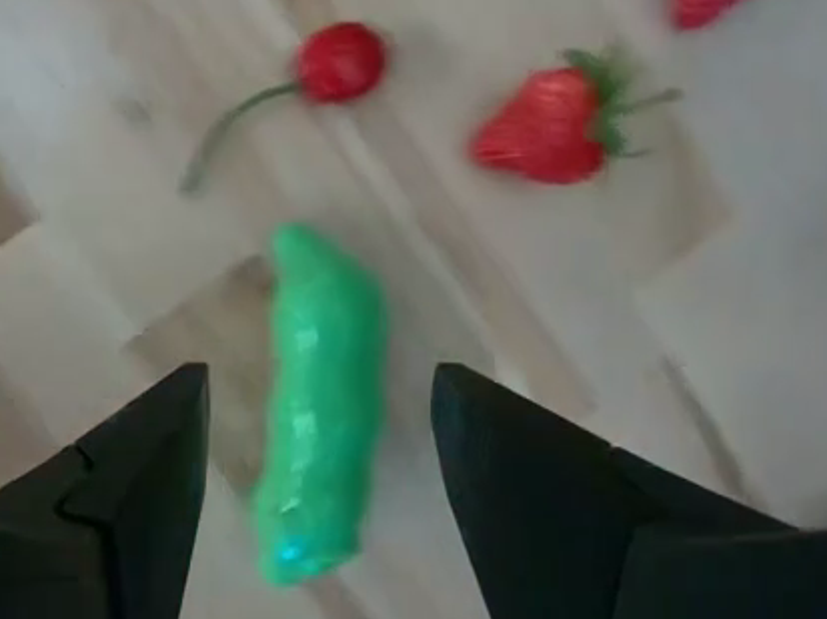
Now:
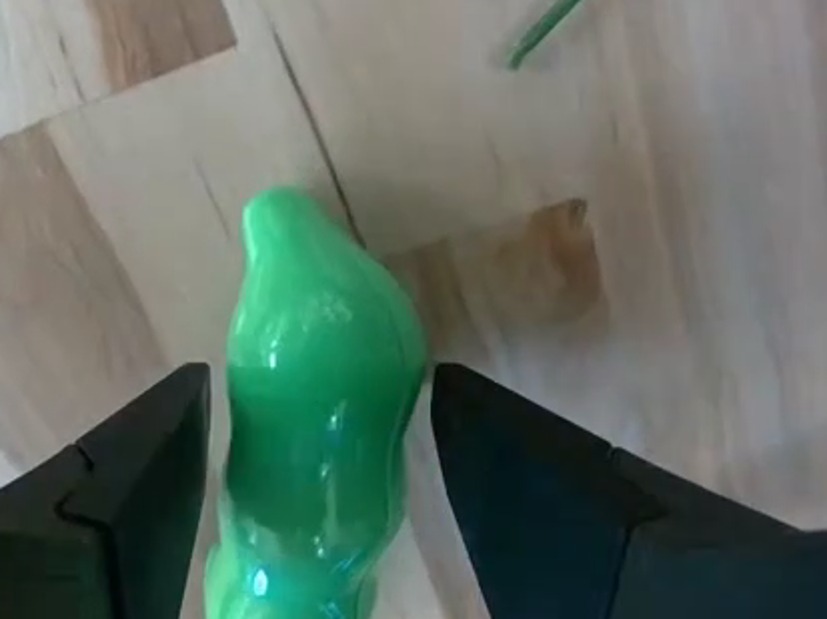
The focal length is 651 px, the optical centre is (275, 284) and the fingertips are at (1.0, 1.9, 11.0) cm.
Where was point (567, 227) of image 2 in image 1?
[254, 272]
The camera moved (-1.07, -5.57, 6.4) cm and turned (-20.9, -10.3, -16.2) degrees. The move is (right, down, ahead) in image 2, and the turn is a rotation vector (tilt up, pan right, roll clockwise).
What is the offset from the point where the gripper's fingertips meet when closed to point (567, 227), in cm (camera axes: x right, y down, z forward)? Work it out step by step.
In image 1: (254, 272)
Lens distortion: small
With the camera's turn undone = (254, 272) rotated by (20.9, 10.3, 16.2) degrees = (415, 34)
Parallax in y = 34 − 227 = -193 px
Pixels from centre = 34 − 284 = -250 px
Depth = (focal length × move down − pixels from centre × move ahead) ÷ parallax = (651 × (-5.57) − (-250) × 6.4) ÷ (-193) = (-3626.07 − (-1600)) ÷ (-193) = -2026.07 ÷ (-193) = 10.5 cm
Right of the camera = (x − centre x) × depth ÷ focal length = (567 − 275) × 10.5 ÷ 651 = 4.7 cm
Down from the camera = (y − centre y) × depth ÷ focal length = (227 − 284) × 10.5 ÷ 651 = -0.9 cm
From the fingertips = (right, down, depth) − fingertips = (4.7, -0.9, 10.5) − (1.0, 1.9, 11.0) = (3.7, -2.8, -0.5) cm
Between the fingers? no
